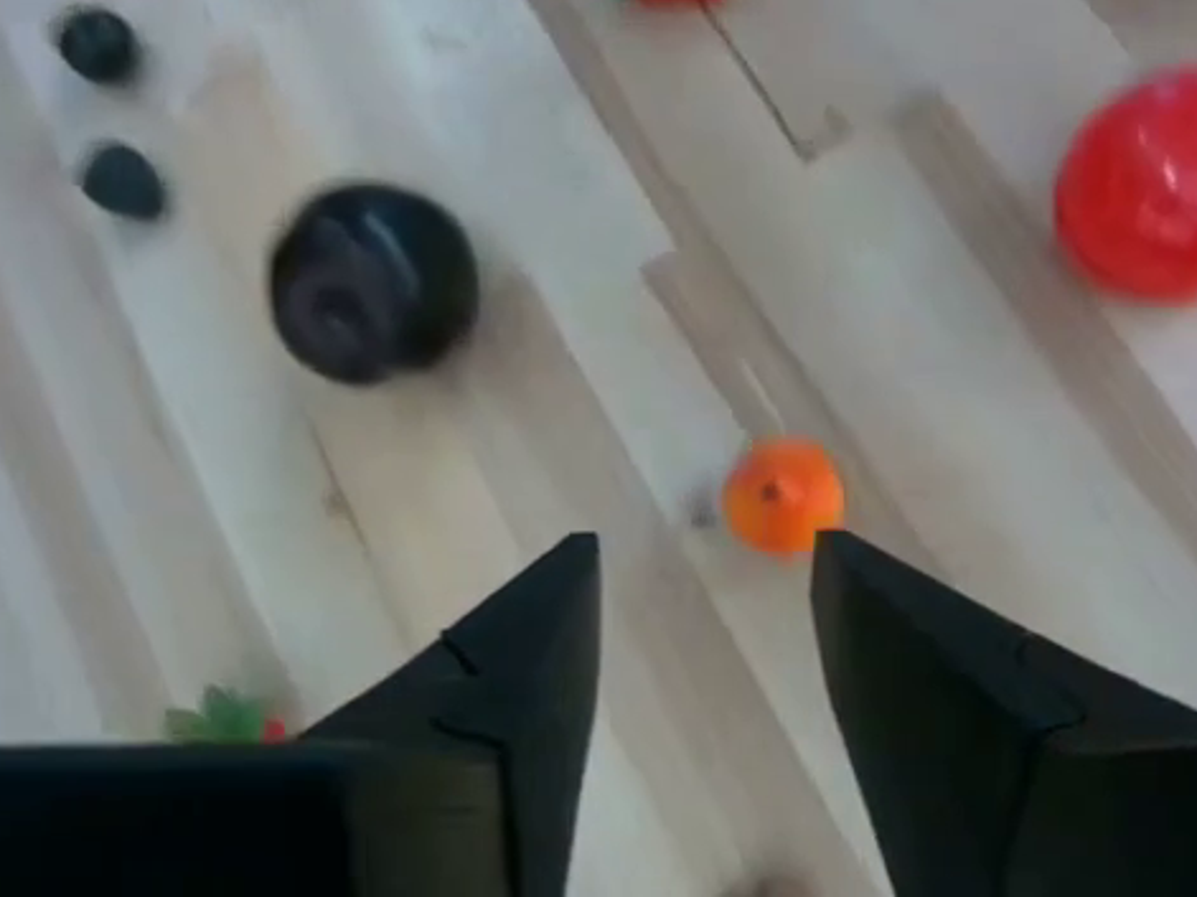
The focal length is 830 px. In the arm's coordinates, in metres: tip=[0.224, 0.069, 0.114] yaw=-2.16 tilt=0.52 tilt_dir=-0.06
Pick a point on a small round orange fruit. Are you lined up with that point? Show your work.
Small round orange fruit: pixel (784, 489)
Spot straight below the gripper: (802, 540)
Offset right in the picture ≈ -0.004 m
Offset up in the picture ≈ 0.014 m
Picture right, in the arm's axes = (cos(yaw), sin(yaw)) = (cos(-2.16), sin(-2.16)) = (-0.556, -0.831)
Picture up, in the arm's axes = (-sin(yaw), cos(yaw)) = (0.831, -0.556)
Move = offset right · picture right + offset up · picture up = -0.004 · (-0.556, -0.831) + 0.014 · (0.831, -0.556) = (0.014, -0.004) m
New position = tip + move = (0.224, 0.069) + (0.014, -0.004) = (0.238, 0.065) m
Distance to move = √(0.014² + (-0.004)²) = 0.015 m
Lined up (within 0.02 m)? 0.015 < 0.02, so yes
